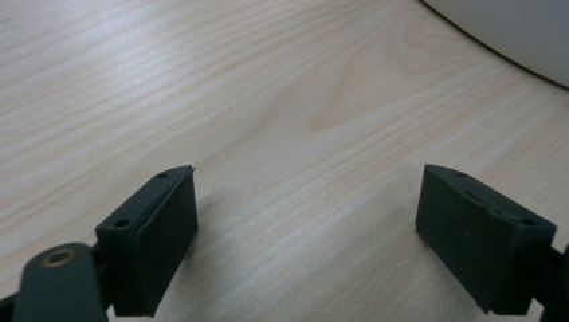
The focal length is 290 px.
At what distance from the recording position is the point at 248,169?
0.384 feet

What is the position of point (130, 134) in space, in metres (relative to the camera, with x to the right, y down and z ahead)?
(-0.066, -0.011, 0.124)

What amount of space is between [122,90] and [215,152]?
5.7 centimetres

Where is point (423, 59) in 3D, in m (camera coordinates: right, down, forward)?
(0.071, -0.052, 0.148)

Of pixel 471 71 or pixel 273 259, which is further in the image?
pixel 471 71

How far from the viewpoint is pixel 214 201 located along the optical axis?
11.0 centimetres

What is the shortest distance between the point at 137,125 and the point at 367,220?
0.103 meters

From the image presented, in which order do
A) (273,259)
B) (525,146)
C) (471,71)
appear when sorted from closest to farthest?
(273,259) < (525,146) < (471,71)

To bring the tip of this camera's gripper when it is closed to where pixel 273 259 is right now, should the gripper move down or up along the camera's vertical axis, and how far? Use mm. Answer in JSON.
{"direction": "down", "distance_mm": 27}

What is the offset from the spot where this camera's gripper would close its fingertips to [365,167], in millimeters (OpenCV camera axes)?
(23, -5, 5)

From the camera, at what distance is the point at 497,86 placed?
14.0 centimetres

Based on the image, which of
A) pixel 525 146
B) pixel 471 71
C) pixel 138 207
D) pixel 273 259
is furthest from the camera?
pixel 471 71

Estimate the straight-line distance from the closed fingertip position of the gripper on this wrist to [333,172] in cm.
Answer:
1.1

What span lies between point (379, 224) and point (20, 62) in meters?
0.183

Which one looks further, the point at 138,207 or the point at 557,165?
the point at 557,165

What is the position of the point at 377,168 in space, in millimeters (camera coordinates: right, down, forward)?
(38, 3, 118)

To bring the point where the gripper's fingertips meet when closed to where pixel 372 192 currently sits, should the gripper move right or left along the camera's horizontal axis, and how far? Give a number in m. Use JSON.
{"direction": "right", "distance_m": 0.025}

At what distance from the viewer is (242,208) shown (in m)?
0.109

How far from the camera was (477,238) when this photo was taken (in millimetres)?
68

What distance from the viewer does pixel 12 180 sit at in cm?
11.3

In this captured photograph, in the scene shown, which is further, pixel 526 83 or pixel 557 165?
pixel 526 83

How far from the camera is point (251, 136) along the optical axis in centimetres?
12.5

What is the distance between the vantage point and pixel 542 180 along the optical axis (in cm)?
11.7

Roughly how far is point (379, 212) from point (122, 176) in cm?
10.1

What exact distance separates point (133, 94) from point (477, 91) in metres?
0.162

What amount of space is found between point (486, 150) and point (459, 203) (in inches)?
2.66

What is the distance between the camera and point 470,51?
0.152 meters
